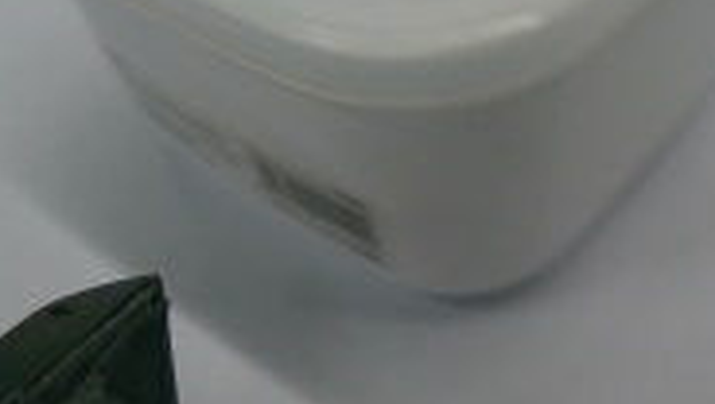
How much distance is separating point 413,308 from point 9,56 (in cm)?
13.1

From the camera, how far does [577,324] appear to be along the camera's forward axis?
0.15 meters

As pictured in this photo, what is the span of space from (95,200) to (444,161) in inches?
3.57

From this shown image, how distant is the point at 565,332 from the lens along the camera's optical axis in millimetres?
148

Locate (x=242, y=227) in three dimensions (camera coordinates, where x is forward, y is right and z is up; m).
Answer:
(0.178, -0.022, -0.005)

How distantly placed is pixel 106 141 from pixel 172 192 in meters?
0.02

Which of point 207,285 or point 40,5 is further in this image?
point 40,5

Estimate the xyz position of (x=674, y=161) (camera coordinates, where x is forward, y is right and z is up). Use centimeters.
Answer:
(16.7, 6.5, 0.9)

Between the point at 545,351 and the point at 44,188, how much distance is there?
4.53 inches

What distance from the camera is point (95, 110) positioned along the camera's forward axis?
210 millimetres

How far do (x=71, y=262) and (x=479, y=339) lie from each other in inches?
3.36

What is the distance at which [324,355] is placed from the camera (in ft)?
0.51

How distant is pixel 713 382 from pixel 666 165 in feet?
0.16

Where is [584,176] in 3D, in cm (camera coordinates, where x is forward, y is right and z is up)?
(15.1, 4.2, 0.5)

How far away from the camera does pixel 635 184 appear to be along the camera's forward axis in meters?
0.17

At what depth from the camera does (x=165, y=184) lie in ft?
0.62

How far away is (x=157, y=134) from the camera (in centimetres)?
20.0

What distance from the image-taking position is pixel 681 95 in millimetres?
168

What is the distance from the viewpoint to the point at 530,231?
149 mm
